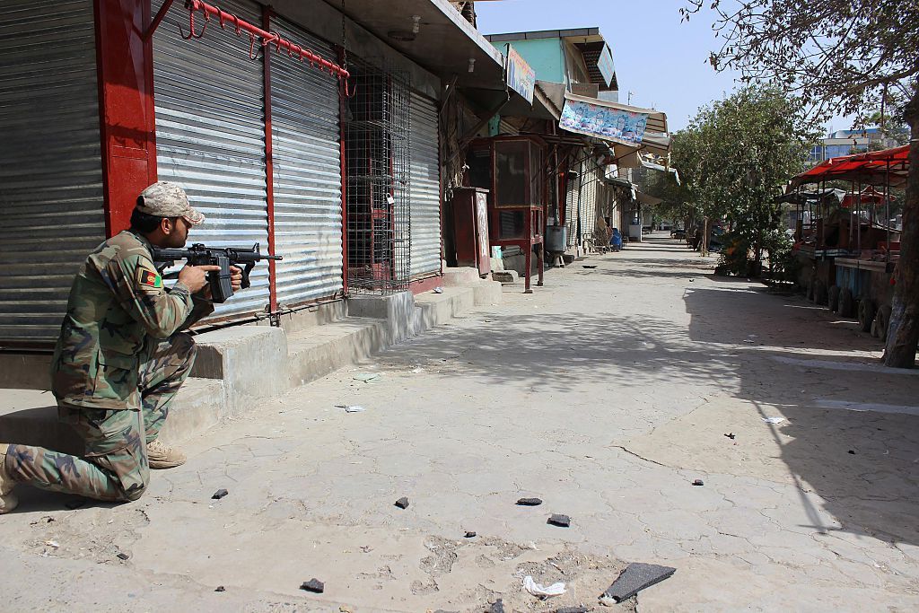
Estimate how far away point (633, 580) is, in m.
2.816
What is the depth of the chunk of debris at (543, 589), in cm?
277.7
